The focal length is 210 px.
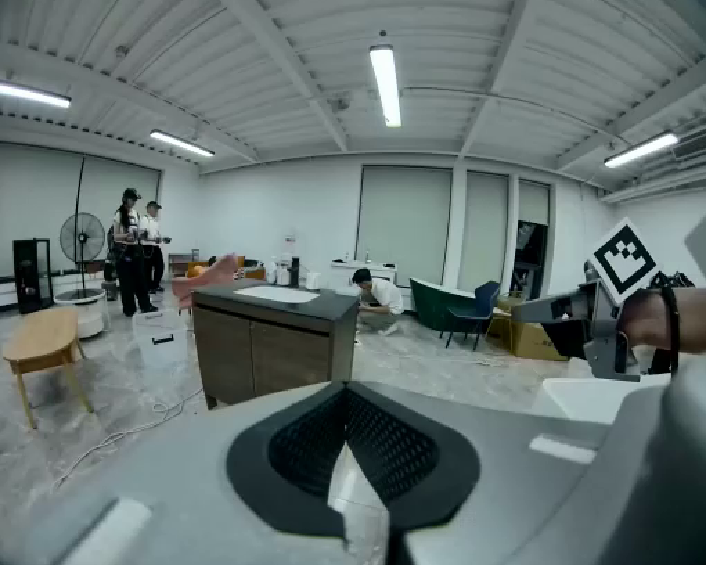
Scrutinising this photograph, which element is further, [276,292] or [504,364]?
[504,364]

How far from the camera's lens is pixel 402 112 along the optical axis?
2294mm

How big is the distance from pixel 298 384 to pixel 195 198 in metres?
5.51

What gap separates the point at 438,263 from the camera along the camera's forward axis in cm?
347.4

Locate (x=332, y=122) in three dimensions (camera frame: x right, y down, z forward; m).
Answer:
(-0.257, -2.219, 2.459)

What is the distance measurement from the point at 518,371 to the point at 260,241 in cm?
457.7

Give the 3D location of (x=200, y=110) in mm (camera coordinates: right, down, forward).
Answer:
(-2099, -2423, 1969)

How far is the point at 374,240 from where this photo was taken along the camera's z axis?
144.07 inches

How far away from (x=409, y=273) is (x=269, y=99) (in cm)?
337.0

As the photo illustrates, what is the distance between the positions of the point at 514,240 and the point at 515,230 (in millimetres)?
166

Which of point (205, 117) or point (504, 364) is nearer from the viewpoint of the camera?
point (504, 364)

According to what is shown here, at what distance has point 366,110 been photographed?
2317mm

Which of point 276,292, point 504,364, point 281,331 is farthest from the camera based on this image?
point 504,364

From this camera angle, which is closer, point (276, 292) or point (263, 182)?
point (276, 292)

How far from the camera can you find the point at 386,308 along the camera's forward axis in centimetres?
240.0

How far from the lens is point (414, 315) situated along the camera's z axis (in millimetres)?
3485

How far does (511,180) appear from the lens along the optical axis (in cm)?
290.4

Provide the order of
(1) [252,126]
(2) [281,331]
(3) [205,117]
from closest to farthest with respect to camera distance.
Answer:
(2) [281,331], (3) [205,117], (1) [252,126]

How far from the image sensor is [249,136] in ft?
9.63

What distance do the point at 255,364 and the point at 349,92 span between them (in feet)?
8.31

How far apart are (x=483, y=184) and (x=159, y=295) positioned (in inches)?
239.87

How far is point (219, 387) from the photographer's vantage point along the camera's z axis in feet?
3.07

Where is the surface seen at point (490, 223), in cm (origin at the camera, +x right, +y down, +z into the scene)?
(238.8, -101.5, 319.3)
